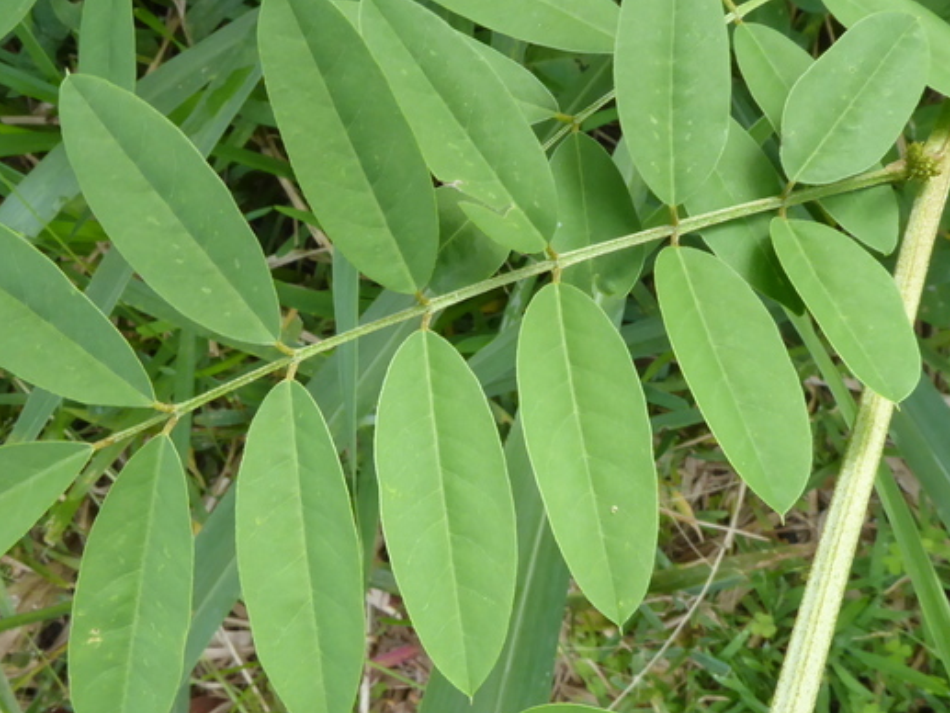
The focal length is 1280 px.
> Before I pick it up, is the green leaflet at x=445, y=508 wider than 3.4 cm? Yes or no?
No
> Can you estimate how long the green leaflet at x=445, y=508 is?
4.1 cm, roughly.
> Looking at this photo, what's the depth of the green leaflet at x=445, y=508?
Depth: 14.4 cm.
